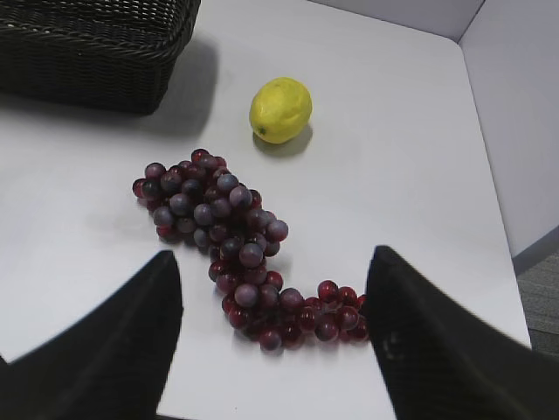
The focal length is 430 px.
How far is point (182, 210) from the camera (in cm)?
33.8
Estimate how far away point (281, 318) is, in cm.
31.3
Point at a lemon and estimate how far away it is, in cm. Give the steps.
Pixel: (279, 108)
Endpoints: (258, 137), (303, 83)
Span in pixels = √((303 − 258)² + (137 − 83)²) = 70 px
Real span ≈ 6.9 cm
Distance = focal length × real span / span in pixels = 430 × 6.9 / 70 = 42.4 cm
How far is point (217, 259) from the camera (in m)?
0.338
